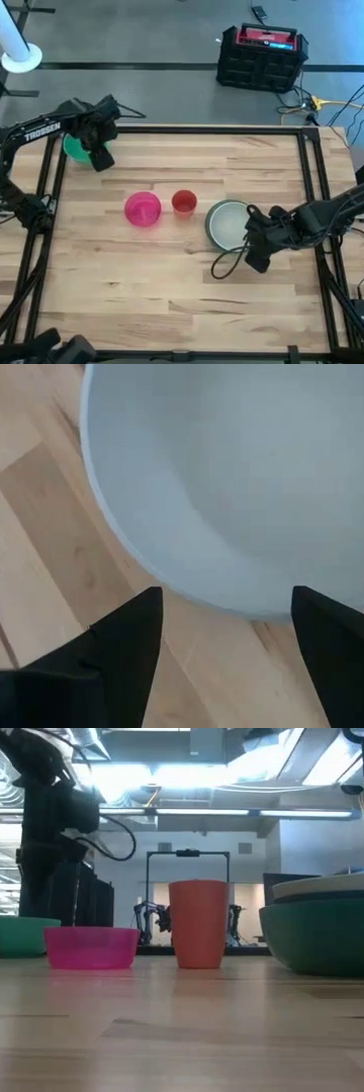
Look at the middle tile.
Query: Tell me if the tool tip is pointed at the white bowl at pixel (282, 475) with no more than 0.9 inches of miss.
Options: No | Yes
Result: No
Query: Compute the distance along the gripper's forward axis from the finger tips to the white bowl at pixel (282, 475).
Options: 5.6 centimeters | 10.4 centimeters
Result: 10.4 centimeters
